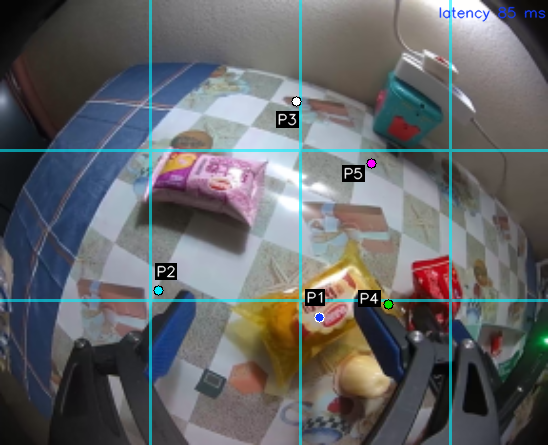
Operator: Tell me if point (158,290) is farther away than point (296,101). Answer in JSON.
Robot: {"answer": false}
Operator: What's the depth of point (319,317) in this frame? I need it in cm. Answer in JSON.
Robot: {"answer_cm": 12.0}
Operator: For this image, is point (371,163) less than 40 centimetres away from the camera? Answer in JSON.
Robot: {"answer": true}
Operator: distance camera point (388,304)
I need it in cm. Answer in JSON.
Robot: {"answer_cm": 14.0}
